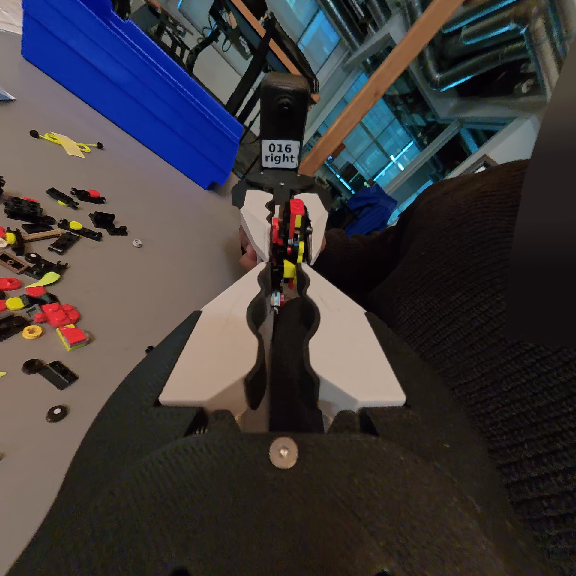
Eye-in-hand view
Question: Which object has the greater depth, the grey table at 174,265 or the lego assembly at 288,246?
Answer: the grey table

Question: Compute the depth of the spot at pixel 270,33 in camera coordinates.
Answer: ~1225mm

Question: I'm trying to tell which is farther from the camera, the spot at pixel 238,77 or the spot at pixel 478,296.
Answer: the spot at pixel 238,77

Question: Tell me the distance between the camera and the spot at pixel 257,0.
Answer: ~1178mm

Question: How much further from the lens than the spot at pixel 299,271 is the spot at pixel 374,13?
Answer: ~3612mm

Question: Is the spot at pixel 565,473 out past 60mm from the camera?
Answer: yes

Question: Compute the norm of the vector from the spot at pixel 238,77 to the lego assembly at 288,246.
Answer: ~6424mm

